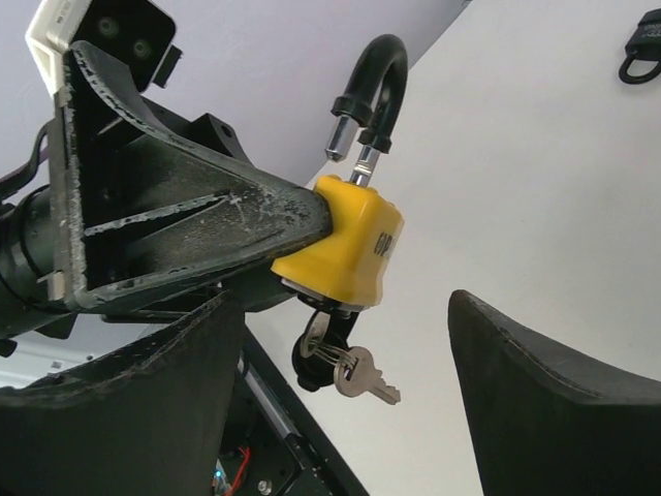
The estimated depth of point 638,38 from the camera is 45.3 centimetres.
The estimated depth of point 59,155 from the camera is 15.9 centimetres.
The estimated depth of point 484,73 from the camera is 60.5 centimetres.
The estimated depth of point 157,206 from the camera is 15.1 centimetres.
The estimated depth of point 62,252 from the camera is 14.7 centimetres.
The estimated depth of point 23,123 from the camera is 55.1 centimetres.
